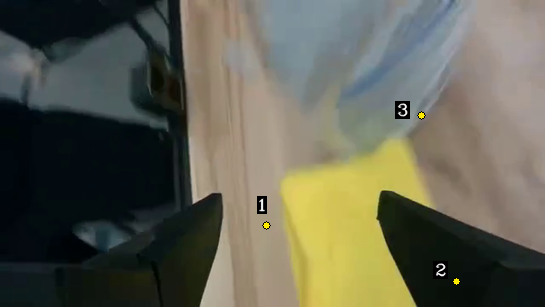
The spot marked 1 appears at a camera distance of 23.2 centimetres.
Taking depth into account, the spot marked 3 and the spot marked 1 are 14.8 centimetres apart.
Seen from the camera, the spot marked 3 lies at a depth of 20.3 centimetres.
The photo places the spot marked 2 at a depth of 6.8 centimetres.
